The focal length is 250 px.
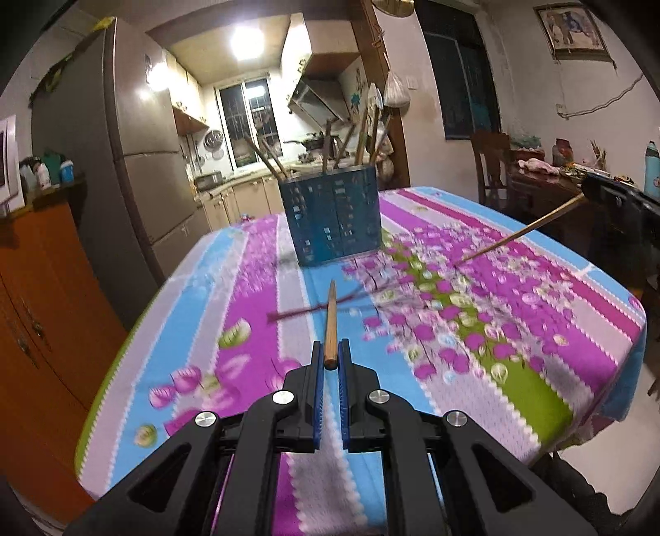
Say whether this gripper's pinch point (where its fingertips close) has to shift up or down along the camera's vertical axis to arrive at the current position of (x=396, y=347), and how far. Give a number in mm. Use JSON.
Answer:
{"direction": "down", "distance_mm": 28}

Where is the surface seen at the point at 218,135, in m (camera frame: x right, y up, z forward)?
(-1.515, 1.999, 2.817)

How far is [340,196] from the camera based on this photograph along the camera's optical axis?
35.7 centimetres

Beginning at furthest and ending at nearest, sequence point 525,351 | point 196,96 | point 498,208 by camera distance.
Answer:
point 196,96 → point 498,208 → point 525,351

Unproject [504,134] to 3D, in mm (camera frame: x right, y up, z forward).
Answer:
(1411, 1181, 1424)

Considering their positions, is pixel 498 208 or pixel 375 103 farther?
pixel 498 208

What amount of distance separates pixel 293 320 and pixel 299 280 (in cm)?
9.2

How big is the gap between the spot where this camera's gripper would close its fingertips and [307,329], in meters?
0.149

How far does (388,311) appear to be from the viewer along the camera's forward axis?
27.8 centimetres

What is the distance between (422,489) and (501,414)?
0.159 m

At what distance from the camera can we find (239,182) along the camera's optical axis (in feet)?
9.244

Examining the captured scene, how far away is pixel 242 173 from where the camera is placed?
3.035 meters

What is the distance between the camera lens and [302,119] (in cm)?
298.1

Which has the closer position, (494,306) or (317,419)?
(317,419)

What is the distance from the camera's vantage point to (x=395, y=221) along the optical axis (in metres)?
0.524

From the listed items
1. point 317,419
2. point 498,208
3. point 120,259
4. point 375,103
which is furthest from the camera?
point 498,208

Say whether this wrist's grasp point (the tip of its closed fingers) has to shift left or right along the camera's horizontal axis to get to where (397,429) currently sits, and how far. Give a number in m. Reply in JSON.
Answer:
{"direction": "right", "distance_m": 0.019}

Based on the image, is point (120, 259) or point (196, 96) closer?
point (120, 259)

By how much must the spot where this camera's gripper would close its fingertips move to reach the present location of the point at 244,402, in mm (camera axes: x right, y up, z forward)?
(-76, -74, 71)

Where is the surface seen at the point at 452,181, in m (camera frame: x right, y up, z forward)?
(0.919, 0.741, 1.628)

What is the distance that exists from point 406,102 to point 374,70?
0.345 m

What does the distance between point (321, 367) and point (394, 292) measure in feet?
0.728

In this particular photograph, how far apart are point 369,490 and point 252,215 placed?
10.630ft

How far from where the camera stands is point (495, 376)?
172mm

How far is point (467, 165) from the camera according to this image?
1610mm

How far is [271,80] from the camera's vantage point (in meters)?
2.685

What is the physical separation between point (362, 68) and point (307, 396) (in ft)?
6.995
